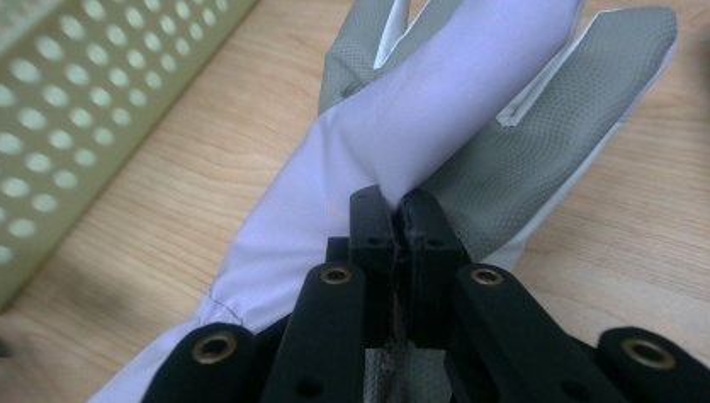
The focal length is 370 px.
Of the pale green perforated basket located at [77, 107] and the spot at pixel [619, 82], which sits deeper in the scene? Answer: Farther: the pale green perforated basket located at [77, 107]
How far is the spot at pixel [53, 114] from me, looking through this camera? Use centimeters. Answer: 17.6 centimeters from the camera.
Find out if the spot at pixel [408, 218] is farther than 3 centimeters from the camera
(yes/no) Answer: Yes.
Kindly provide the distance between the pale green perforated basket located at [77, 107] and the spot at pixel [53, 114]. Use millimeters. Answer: roughly 12 millimeters
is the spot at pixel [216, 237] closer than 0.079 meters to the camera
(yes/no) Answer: No.
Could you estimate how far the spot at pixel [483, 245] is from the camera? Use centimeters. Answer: Roughly 9.0 centimeters.
